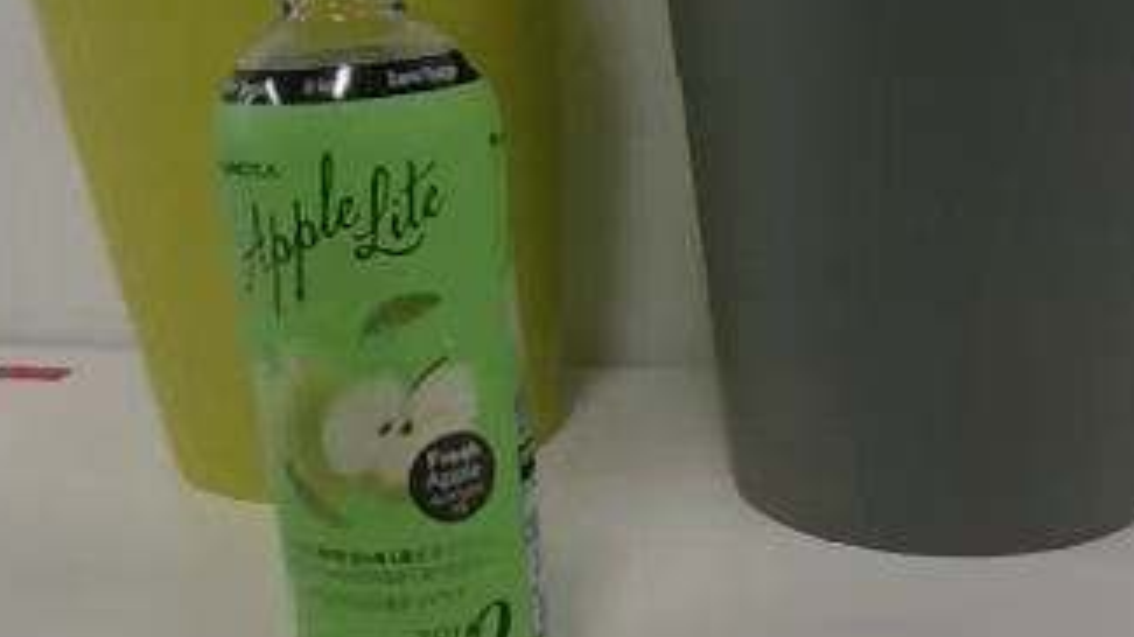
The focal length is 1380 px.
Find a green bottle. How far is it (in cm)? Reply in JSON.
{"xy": [365, 201], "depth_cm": 28.1}
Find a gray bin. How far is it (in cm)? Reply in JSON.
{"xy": [964, 117], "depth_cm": 37.6}
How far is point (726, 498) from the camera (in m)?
0.49
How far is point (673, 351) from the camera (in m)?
0.63
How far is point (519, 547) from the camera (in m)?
0.33
